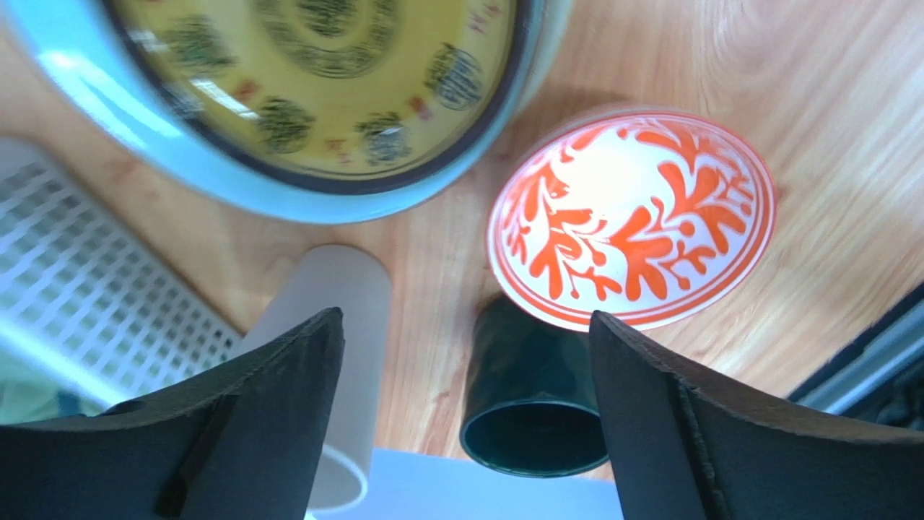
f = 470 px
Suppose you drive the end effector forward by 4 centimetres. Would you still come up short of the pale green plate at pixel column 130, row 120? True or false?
true
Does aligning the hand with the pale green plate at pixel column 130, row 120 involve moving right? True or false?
false
